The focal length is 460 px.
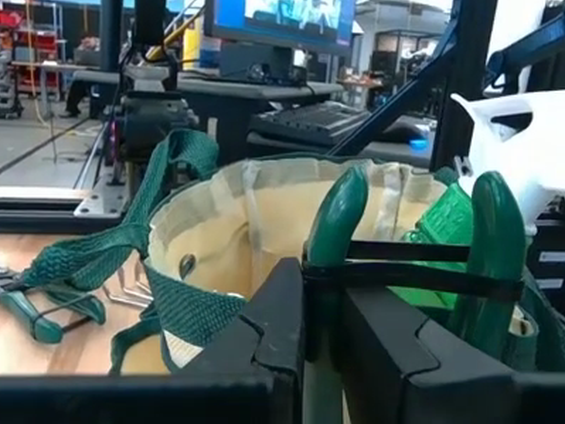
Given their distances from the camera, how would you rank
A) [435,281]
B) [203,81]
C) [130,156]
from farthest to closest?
[203,81]
[130,156]
[435,281]

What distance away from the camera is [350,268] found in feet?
0.309

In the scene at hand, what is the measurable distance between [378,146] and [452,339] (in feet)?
2.441

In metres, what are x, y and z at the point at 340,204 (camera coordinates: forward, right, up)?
(0.098, 0.012, 0.002)

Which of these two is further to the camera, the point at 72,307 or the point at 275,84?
the point at 275,84

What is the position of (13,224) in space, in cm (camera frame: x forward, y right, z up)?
(49.4, -29.4, -1.4)

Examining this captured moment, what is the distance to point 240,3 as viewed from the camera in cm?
85.8

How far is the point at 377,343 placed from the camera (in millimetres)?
69

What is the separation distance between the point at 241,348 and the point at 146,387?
0.031m

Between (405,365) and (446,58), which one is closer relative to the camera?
(405,365)

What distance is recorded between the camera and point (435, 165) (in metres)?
0.563

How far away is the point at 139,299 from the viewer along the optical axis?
1.265 ft

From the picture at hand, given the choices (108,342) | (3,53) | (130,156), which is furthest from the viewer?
(3,53)

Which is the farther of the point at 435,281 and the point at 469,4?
the point at 469,4

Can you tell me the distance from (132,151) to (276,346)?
455 millimetres

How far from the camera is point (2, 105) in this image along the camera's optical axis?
501.4 cm

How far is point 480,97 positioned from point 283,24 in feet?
1.954

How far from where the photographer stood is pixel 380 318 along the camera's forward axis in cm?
7.5

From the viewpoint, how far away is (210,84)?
855mm

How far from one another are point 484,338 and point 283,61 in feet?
3.333

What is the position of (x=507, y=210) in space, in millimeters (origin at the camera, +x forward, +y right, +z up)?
(97, 47, 0)

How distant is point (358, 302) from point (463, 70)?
51.5 centimetres

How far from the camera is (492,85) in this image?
2.651 ft
